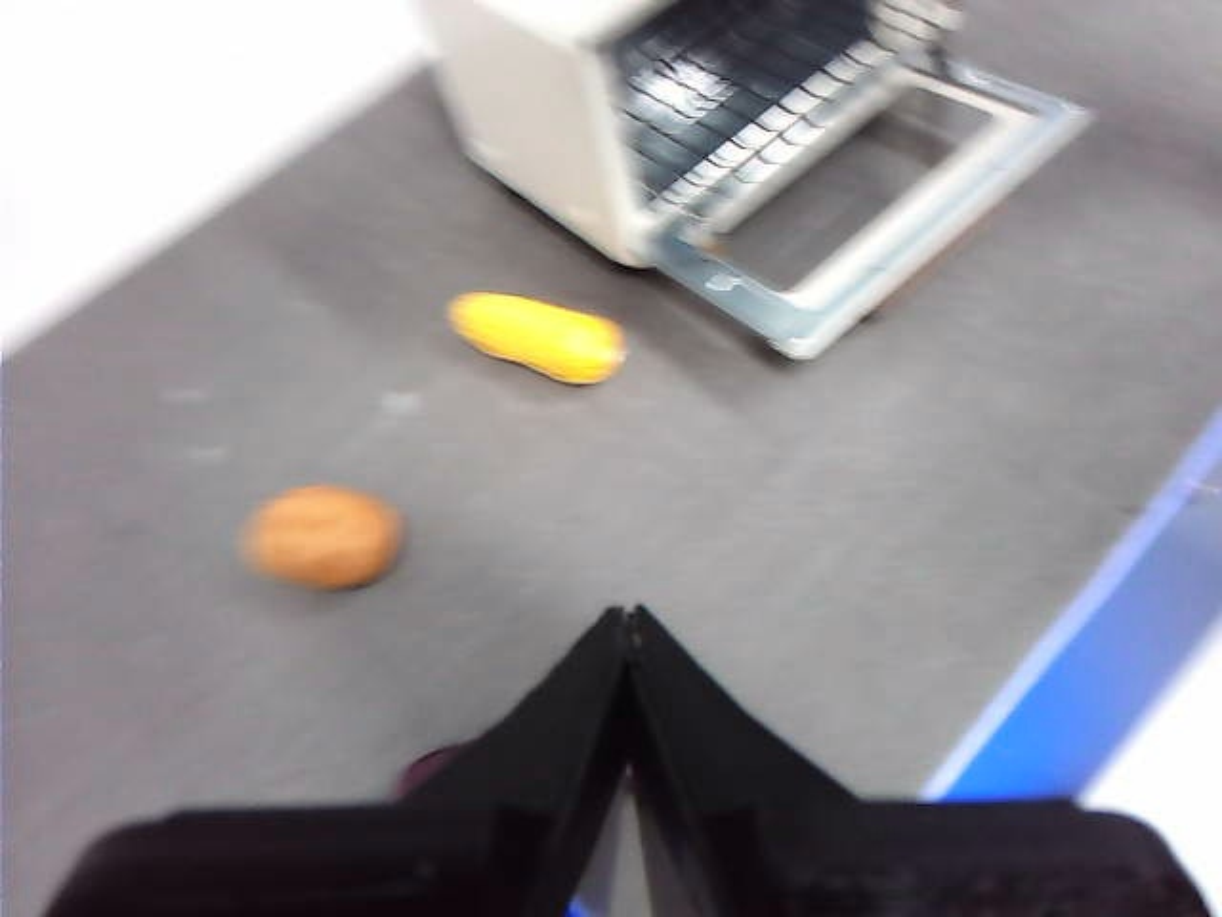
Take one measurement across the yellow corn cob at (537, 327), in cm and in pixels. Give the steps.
Actual size ≈ 4.5 cm
Endpoints: (528, 366), (544, 303)
Apparent size = √((544 - 528)² + (366 - 303)²) = 65 px
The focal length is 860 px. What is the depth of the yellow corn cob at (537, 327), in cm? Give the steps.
Depth = focal length · actual size / apparent size = 860 · 4.5 / 65 = 59.5 cm
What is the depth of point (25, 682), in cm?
56.0
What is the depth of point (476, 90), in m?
0.628
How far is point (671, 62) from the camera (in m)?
0.720
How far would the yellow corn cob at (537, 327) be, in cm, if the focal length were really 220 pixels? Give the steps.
Depth = focal length · actual size / apparent size = 220 · 4.5 / 65 = 15.2 cm
